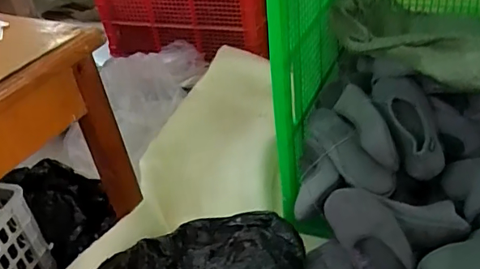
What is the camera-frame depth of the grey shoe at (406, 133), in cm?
90.9
